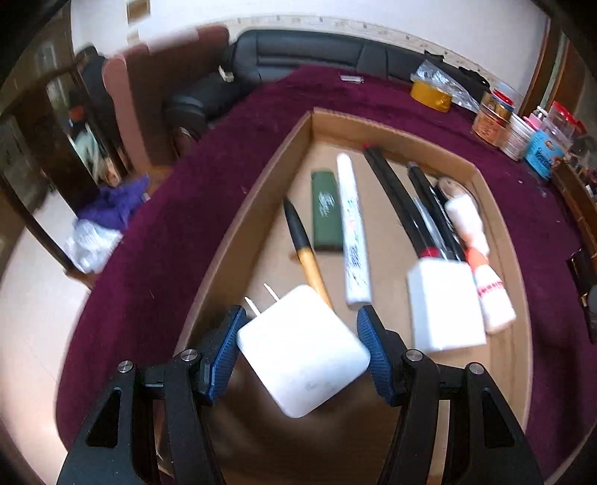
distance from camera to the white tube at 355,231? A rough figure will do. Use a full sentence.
The camera is separated from the white tube at 355,231 by 15cm.
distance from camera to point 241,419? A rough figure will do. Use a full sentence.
The camera is separated from point 241,419 by 9cm.
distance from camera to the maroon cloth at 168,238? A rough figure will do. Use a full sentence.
The camera is separated from the maroon cloth at 168,238 by 15cm.
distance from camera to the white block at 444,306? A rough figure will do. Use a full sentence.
The camera is separated from the white block at 444,306 by 11cm.
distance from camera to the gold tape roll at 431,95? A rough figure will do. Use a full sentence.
The camera is separated from the gold tape roll at 431,95 by 38cm.
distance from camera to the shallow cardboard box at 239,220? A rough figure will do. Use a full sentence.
The camera is separated from the shallow cardboard box at 239,220 by 12cm.
